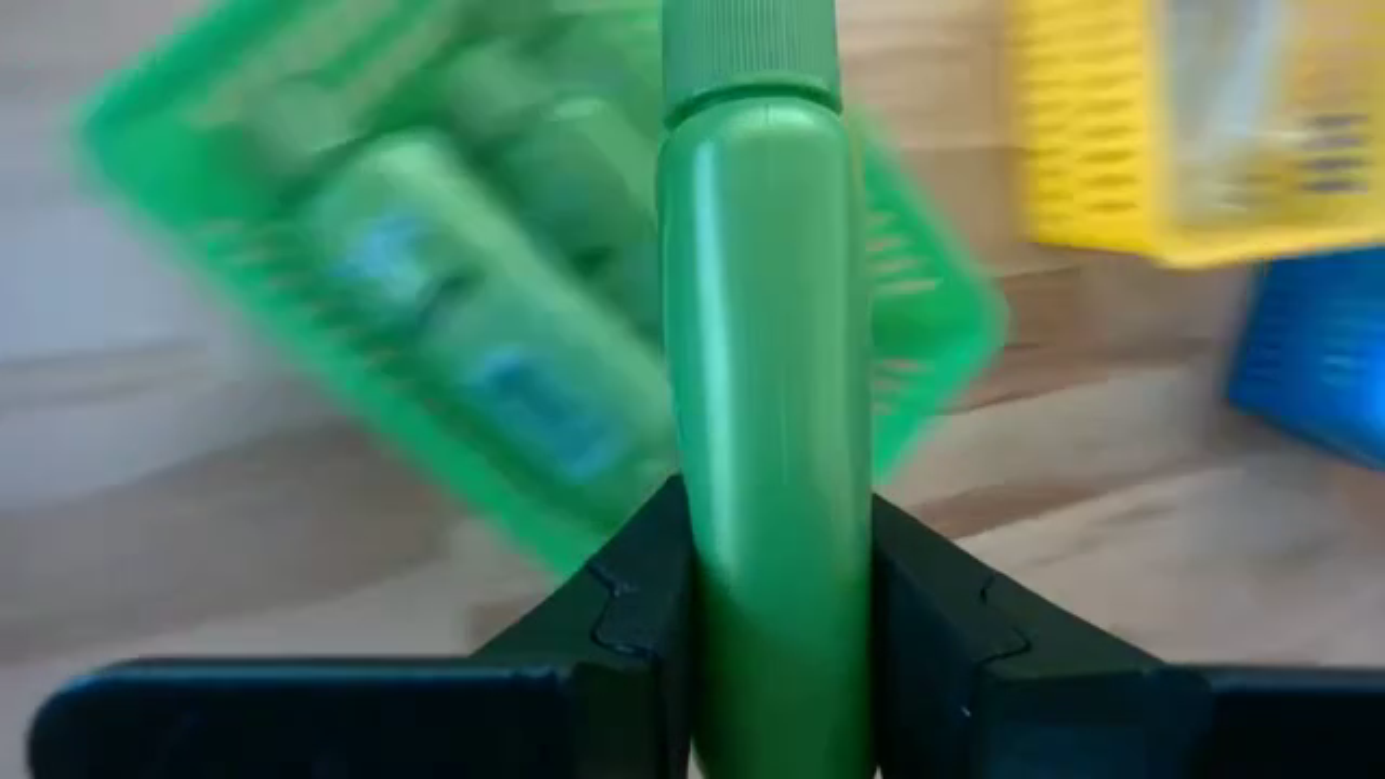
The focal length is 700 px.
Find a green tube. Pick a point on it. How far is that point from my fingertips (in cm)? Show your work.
Where the fingertips would meet: at (762, 518), depth ~ 11.0 cm
Green tube: at (767, 310), depth ~ 7.3 cm
Ahead = object depth - fingertip depth = 7.3 - 11.0 = -3.7 cm
Right of the fingertips ~ -0.3 cm
Down from the fingertips ~ -2.8 cm
Straight-line distance = sqrt(ahead**2 + right**2 + down**2) = sqrt((-3.7)**2 + (-0.3)**2 + (-2.8)**2) = 4.6 cm
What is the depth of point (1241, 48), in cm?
23.8
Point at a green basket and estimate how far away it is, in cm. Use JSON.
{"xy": [373, 44], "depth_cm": 13.7}
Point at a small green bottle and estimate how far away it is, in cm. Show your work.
Position in the image: (555, 379)
Edge pixels: (412, 341), (524, 233)
Apparent size = sqrt((524 - 412)**2 + (341 - 233)**2) = 156 px
Real size ~ 3.2 cm
Distance from the camera = focal length * real size / apparent size = 700 * 3.2 / 156 = 14.4 cm
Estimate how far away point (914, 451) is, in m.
0.24
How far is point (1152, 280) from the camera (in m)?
0.28
